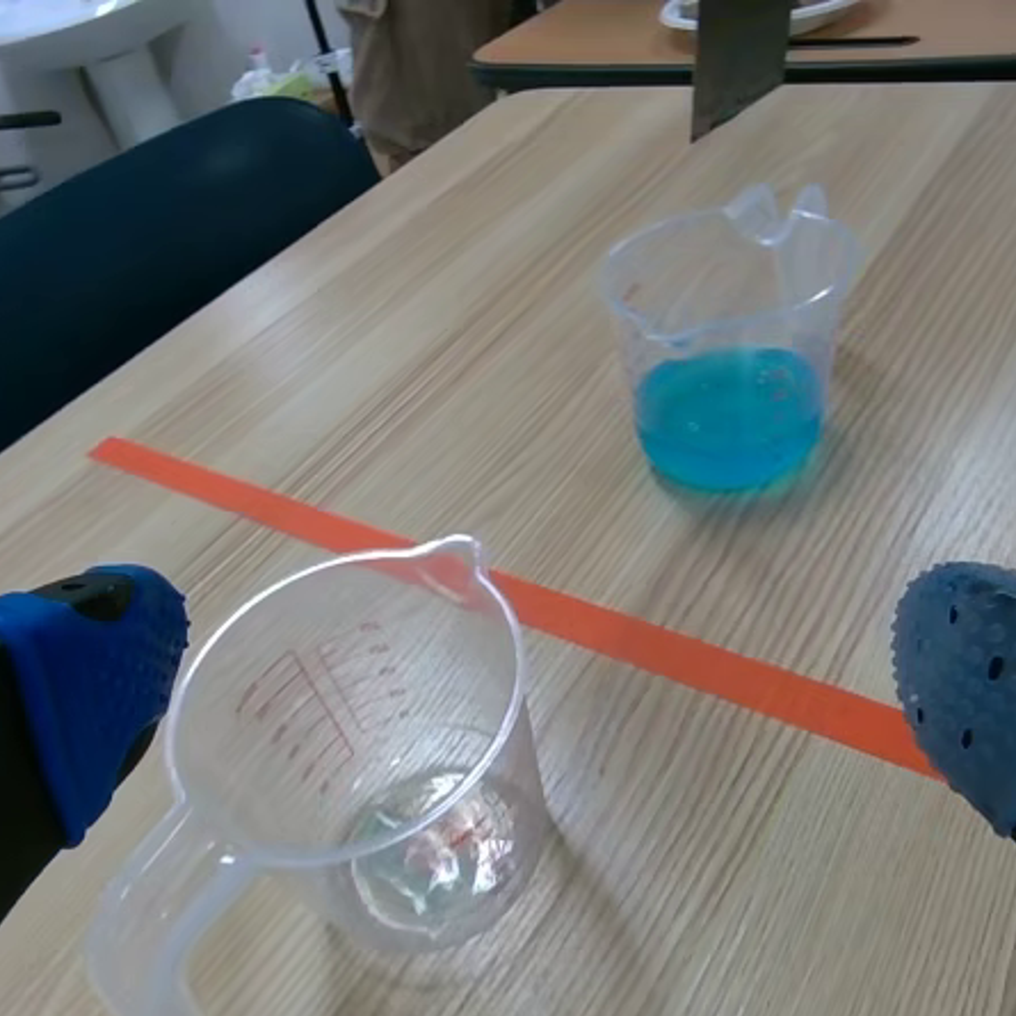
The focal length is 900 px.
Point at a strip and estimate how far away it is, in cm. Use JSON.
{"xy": [770, 690], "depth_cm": 29.6}
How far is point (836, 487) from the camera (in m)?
0.357
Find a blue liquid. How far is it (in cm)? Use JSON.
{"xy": [729, 416], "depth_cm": 33.3}
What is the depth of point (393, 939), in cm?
25.7
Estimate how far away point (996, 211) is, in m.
0.480
